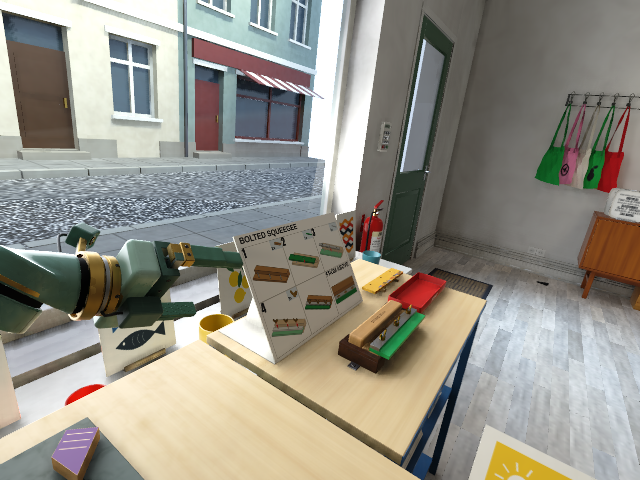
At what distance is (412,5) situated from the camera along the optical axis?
2.45 meters

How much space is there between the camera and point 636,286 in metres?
3.48

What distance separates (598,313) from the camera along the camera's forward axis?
3.19m

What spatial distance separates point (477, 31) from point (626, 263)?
111.61 inches

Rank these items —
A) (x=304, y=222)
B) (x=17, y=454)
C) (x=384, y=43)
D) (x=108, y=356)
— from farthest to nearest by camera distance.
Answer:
(x=384, y=43)
(x=108, y=356)
(x=304, y=222)
(x=17, y=454)

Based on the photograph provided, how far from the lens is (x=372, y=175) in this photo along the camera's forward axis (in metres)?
2.63

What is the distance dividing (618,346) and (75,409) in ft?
11.27

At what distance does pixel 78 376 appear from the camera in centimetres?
107.2

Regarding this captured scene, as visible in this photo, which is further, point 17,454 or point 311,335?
point 311,335

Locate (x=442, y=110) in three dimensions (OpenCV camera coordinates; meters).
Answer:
(1.252, -1.324, 3.550)

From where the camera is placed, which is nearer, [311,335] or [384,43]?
[311,335]

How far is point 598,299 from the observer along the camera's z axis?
350.4cm

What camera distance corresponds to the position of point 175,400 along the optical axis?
656mm

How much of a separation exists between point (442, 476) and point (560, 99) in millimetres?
3821

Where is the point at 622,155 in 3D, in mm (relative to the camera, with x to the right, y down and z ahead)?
(2893, -808, 3321)

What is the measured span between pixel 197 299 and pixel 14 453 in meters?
1.03

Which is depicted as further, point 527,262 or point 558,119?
point 527,262

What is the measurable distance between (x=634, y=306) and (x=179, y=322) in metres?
4.12

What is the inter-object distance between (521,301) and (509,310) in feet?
1.02

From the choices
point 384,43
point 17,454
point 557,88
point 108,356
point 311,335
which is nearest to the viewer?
point 17,454

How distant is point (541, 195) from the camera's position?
387.1 cm

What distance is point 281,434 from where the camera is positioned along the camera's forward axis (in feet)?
2.00

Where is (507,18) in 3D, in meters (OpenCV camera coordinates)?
(2.015, -2.381, 3.733)
